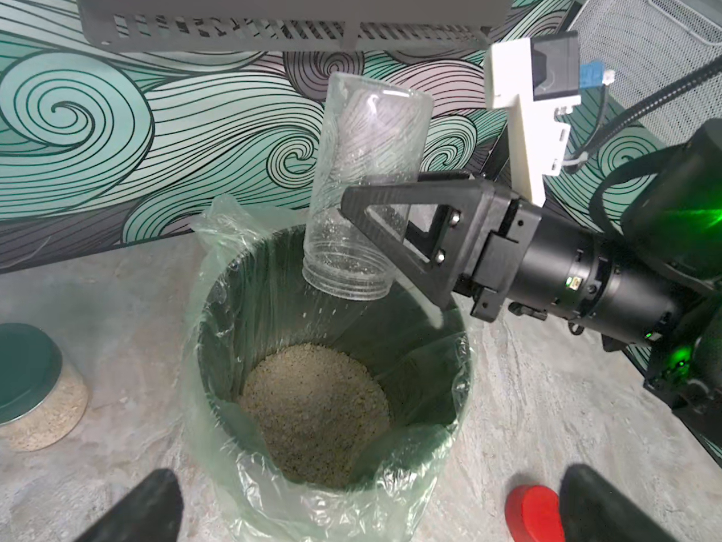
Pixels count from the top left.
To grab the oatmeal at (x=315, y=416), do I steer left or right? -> left
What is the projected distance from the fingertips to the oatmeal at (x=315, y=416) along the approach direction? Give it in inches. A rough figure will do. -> 10 in
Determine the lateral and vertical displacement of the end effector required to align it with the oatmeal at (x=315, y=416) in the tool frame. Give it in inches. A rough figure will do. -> 2 in left and 10 in down
